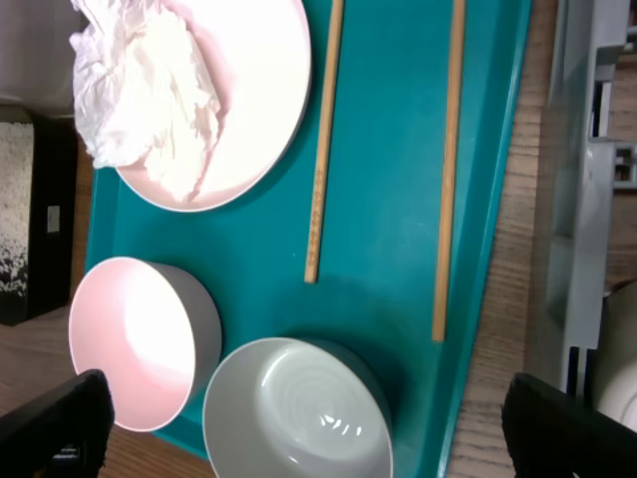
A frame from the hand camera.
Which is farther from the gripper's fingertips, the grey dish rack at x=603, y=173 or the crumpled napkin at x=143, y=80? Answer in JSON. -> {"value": "crumpled napkin"}
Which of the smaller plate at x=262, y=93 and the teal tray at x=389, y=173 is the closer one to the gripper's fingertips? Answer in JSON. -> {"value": "teal tray"}
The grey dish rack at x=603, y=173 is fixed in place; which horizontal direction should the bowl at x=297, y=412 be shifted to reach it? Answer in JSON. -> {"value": "right"}
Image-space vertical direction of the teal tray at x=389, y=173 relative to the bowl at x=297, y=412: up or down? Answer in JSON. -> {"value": "up"}
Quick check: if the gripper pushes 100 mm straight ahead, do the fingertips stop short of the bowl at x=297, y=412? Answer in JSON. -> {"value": true}
